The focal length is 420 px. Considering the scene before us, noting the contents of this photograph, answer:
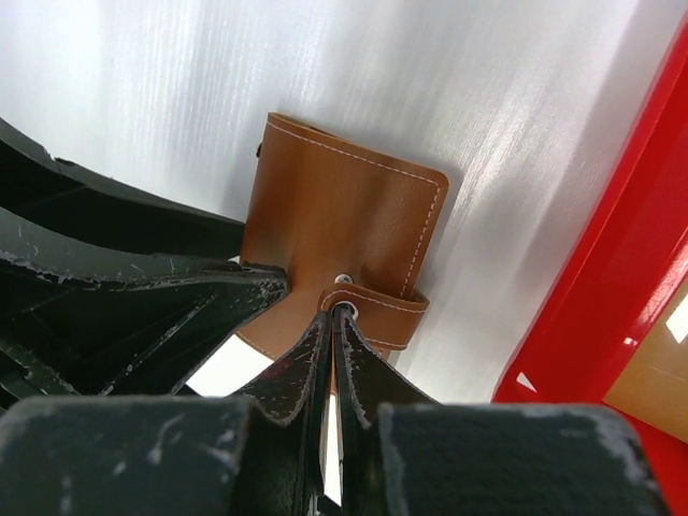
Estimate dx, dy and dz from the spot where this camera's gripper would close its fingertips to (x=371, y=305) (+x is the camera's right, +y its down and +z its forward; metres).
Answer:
(0.014, -0.004, 0.005)

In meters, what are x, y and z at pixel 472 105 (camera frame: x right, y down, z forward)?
(0.043, -0.052, 0.141)

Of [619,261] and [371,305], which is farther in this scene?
[371,305]

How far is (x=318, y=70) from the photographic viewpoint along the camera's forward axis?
0.539ft

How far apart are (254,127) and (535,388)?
0.150m

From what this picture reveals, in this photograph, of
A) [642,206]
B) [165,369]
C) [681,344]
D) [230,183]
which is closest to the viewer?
[642,206]

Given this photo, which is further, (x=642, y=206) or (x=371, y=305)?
(x=371, y=305)

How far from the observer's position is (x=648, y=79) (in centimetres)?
11.8

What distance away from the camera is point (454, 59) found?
0.140m

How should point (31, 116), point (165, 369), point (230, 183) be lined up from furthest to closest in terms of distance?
point (31, 116), point (230, 183), point (165, 369)

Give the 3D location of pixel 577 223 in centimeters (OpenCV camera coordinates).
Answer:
(7.5, -1.2, 13.5)

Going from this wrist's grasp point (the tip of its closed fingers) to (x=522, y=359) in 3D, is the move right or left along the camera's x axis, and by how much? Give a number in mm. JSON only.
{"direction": "right", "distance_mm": 58}

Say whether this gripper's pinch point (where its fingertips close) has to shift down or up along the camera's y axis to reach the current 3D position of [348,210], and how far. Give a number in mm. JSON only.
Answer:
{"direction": "up", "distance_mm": 39}

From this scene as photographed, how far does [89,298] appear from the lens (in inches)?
4.71

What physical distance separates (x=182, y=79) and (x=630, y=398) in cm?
22.4

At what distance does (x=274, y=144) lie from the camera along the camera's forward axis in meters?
0.168

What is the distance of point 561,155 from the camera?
0.434 feet

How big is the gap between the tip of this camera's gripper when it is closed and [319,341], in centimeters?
3.9

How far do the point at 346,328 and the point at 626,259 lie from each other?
0.073 meters

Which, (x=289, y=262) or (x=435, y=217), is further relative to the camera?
(x=289, y=262)

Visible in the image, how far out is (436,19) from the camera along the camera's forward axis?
0.459 ft

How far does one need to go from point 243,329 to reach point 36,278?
10.6 centimetres

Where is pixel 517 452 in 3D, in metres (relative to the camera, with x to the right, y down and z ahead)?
(0.013, 0.014, 0.032)

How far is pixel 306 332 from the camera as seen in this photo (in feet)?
0.389

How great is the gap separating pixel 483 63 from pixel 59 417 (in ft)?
0.478

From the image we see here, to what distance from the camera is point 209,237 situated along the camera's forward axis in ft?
0.601

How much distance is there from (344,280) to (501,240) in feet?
0.194
